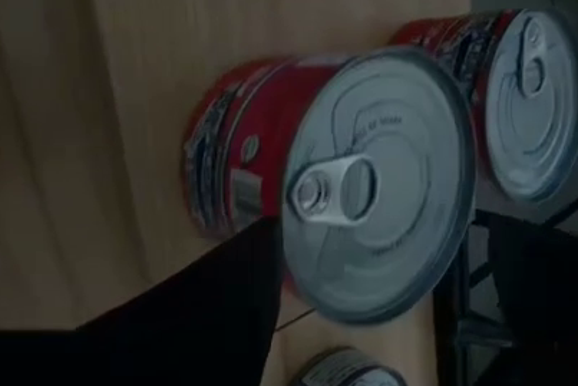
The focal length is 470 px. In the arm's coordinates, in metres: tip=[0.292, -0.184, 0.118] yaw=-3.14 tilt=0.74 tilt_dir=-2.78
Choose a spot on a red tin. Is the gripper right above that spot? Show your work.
Red tin: at (375, 187)
Spot straight below the gripper: (325, 214)
Offset right in the picture: about 0.020 m
Offset up in the picture: about 0.005 m
Picture right, in the arm's axes = (cos(yaw), sin(yaw)) = (cos(-3.14), sin(-3.14)) = (-1.000, -0.002)
Picture up, in the arm's axes = (-sin(yaw), cos(yaw)) = (0.002, -1.000)
Move = offset right * picture right + offset up * picture up = 0.020 * (-1.000, -0.002) + 0.005 * (0.002, -1.000) = (-0.020, -0.005) m
Target = tip + move = (0.292, -0.184) + (-0.020, -0.005) = (0.272, -0.189) m
Distance to move = sqrt((-0.020)^2 + (-0.005)^2) = 0.021 m
Lined up (within 0.02 m)? 0.021 >= 0.02, so no
